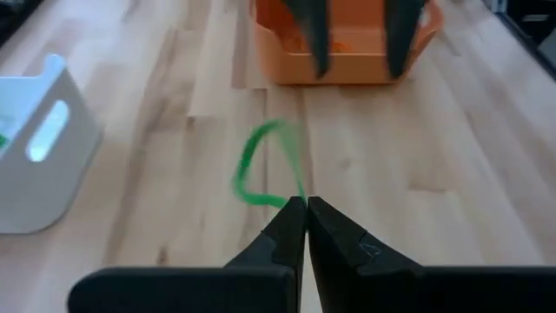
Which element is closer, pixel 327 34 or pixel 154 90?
pixel 327 34

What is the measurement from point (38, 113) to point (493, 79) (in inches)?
18.81

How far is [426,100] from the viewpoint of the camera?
329 mm

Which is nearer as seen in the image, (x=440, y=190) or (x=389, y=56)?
(x=389, y=56)

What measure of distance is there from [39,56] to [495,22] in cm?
65.8

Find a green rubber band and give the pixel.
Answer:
(260,165)

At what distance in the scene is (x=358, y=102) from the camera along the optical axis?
32.5cm

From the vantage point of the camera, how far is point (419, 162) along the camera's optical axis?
10.96 inches

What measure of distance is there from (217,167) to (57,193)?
13.3 centimetres

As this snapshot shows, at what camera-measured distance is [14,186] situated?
192 millimetres

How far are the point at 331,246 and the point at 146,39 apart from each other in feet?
1.392

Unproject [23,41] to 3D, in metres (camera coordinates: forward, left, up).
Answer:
(0.385, 0.354, 0.163)

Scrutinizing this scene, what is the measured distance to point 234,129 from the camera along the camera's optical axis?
30.0 cm

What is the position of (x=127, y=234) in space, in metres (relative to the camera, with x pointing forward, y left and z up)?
(0.233, 0.128, -0.063)

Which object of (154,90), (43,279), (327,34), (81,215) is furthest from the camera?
(154,90)

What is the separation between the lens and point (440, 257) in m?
0.225

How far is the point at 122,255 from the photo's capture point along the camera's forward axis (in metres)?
0.223

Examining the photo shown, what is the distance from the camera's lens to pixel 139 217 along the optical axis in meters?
0.241
